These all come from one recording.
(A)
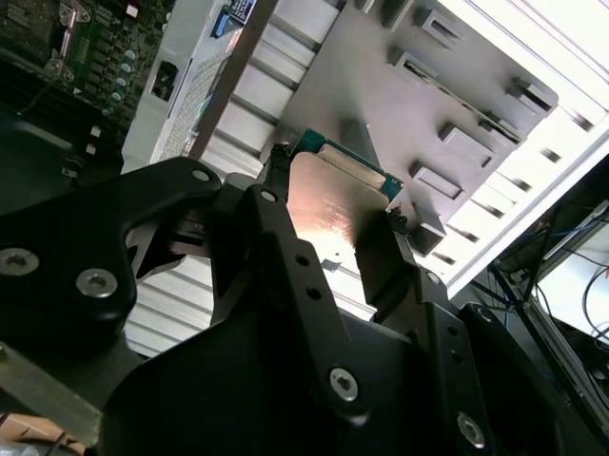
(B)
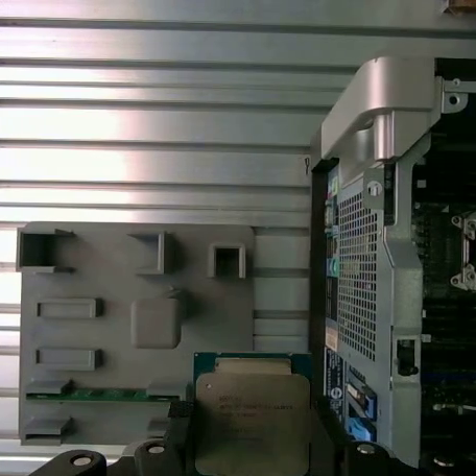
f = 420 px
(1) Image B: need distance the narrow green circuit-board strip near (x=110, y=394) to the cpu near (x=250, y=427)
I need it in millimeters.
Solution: Roughly 256 mm.
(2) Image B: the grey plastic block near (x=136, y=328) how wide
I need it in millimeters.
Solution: Roughly 29 mm.
